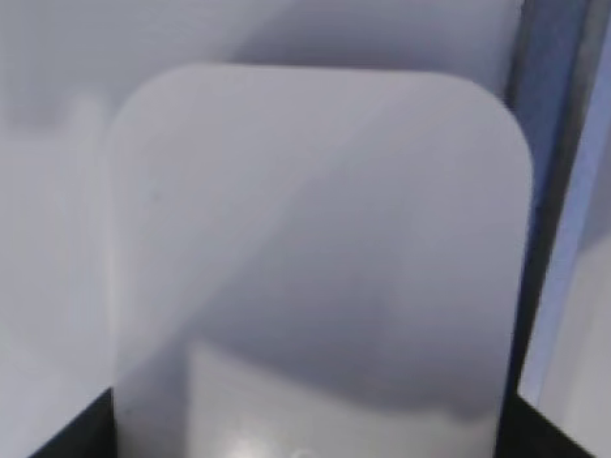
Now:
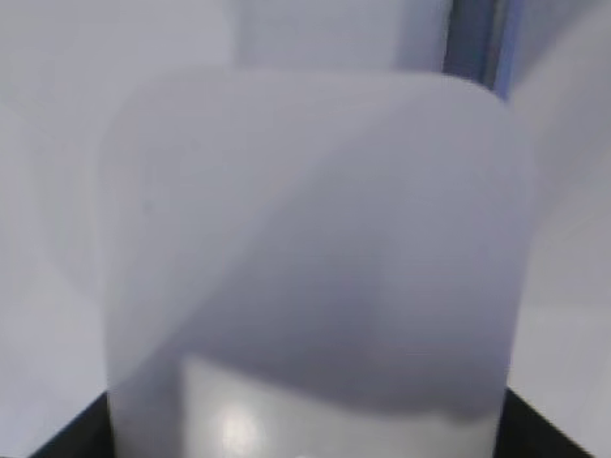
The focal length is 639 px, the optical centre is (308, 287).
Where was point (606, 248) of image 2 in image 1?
out of view
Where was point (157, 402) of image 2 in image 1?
moved
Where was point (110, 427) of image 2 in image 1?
on the gripper
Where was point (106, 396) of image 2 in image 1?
on the gripper
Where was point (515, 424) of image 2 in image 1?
on the gripper
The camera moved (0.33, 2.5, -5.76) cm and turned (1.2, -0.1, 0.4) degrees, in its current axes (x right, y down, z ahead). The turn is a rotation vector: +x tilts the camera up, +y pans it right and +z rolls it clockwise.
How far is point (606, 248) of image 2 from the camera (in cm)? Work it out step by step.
Same point in image 1: out of view, so can't triangulate
Depth ≈ 19.9 cm
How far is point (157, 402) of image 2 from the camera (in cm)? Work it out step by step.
Same point in image 1: it moved, so can't triangulate
Depth ≈ 10.8 cm
